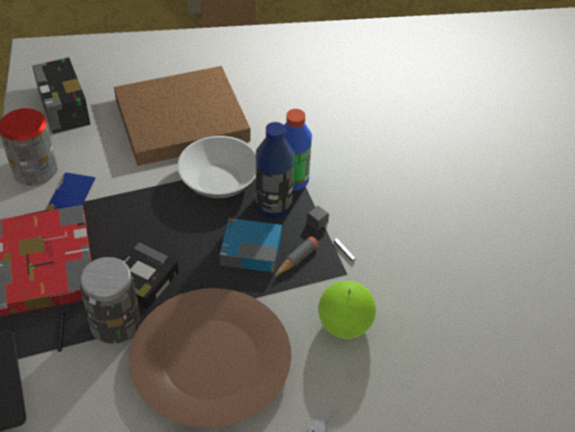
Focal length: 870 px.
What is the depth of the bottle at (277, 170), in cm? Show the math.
Real size ≈ 5.7 cm
Opposite edges: (255, 170), (293, 170)
Size in the image = 293 - 255 = 38 px
Distance from the camera = focal length · real size / size in the image = 870 · 5.7 / 38 = 130.5 cm
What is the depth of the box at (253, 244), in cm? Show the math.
Real size ≈ 8.6 cm
Opposite edges: (223, 241), (279, 248)
Size in the image = √((279 - 223)² + (248 - 241)²) = 56 px
Distance from the camera = focal length · real size / size in the image = 870 · 8.6 / 56 = 133.6 cm
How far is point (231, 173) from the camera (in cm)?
144.3
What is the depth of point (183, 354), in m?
1.21
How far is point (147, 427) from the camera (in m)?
1.14
